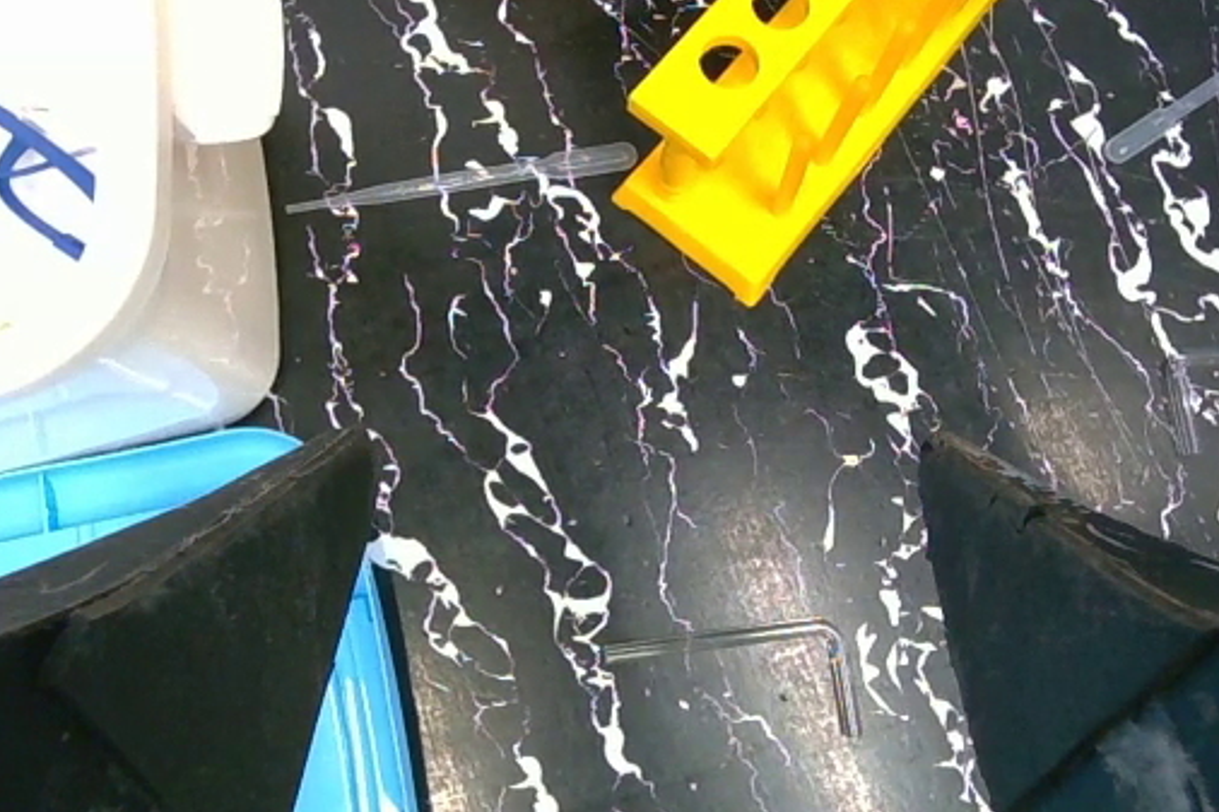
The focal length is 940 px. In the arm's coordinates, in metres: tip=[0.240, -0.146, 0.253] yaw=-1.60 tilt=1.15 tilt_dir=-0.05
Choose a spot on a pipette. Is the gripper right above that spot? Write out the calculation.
Pipette: at (605, 157)
Where the gripper would land: (608, 544)
Error right in the picture: about -0.007 m
Error up in the picture: about 0.170 m
Picture right, in the arm's axes = (cos(yaw), sin(yaw)) = (cos(-1.60), sin(-1.60)) = (-0.029, -1.000)
Picture up, in the arm's axes = (-sin(yaw), cos(yaw)) = (1.000, -0.029)
Move = error right * picture right + error up * picture up = -0.007 * (-0.029, -1.000) + 0.170 * (1.000, -0.029) = (0.170, 0.002) m
Goal = tip + move = (0.240, -0.146) + (0.170, 0.002) = (0.410, -0.144) m
Distance to move = sqrt(0.170^2 + 0.002^2) = 0.170 m
Lined up (within 0.02 m)? 0.170 >= 0.02, so no
